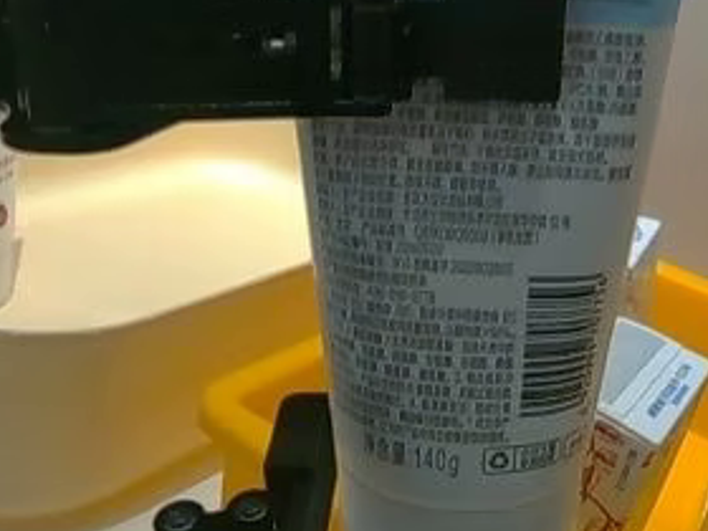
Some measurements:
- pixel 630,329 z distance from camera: 29.8 centimetres
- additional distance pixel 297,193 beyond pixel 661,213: 12.6 centimetres
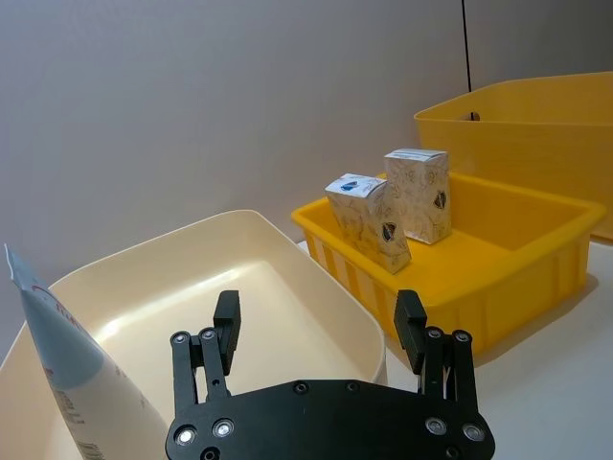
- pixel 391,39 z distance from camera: 49.5 centimetres
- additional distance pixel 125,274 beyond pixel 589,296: 14.4 centimetres
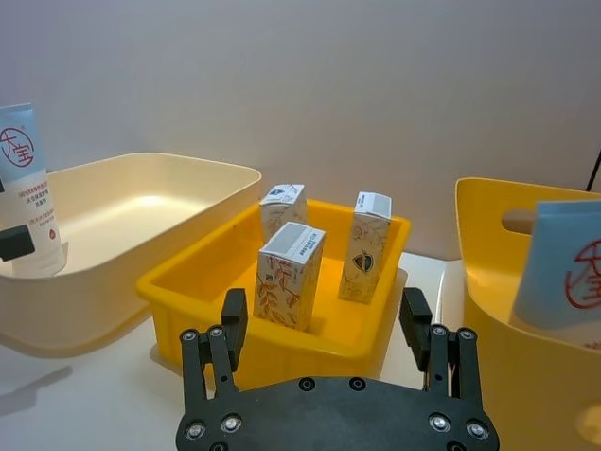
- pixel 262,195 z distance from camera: 56.4 centimetres
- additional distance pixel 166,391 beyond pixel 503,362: 8.2 centimetres
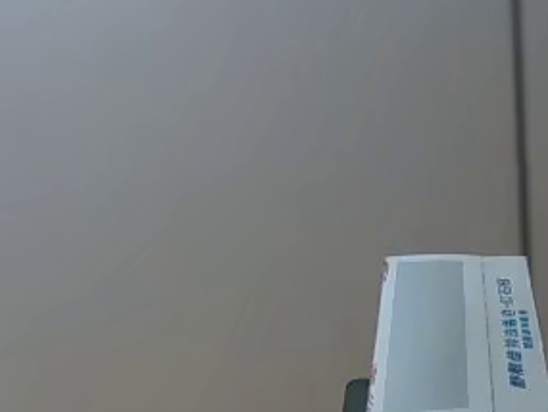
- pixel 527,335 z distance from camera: 15.0 centimetres
